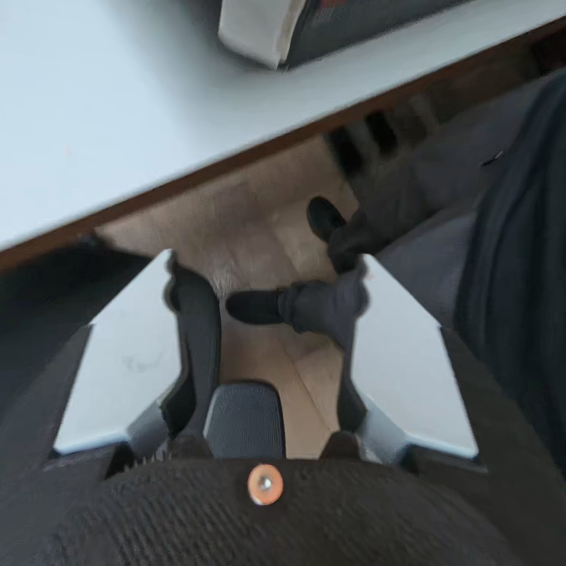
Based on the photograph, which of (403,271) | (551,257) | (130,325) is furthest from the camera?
(403,271)

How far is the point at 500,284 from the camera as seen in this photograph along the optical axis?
24.4cm

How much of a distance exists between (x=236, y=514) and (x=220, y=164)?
172 millimetres

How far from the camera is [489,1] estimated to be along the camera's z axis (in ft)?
0.79

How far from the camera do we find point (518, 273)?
0.774 feet

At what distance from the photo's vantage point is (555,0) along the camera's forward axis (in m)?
0.26

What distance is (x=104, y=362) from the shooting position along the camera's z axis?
7.4cm

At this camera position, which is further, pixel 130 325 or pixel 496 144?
pixel 496 144

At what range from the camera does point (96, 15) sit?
15.6 cm

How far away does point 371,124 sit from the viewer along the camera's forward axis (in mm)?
1127

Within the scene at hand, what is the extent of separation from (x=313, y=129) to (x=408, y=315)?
0.519 ft

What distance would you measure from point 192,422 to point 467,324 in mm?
386

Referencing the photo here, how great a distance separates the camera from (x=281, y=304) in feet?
2.65

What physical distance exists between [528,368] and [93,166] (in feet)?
1.02

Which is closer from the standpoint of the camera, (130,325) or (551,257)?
(130,325)

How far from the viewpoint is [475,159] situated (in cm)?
38.6

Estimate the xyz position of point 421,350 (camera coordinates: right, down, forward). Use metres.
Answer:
(0.037, 0.018, 0.082)

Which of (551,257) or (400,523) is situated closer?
(400,523)

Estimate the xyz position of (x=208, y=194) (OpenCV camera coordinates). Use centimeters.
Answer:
(-24.3, -28.8, 92.9)

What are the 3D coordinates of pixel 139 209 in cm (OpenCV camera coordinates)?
(-8.9, -4.6, 17.6)

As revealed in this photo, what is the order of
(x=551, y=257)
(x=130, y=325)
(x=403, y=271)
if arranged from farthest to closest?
(x=403, y=271) → (x=551, y=257) → (x=130, y=325)

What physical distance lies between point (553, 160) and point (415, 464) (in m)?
0.28

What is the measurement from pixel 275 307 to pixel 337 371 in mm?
348
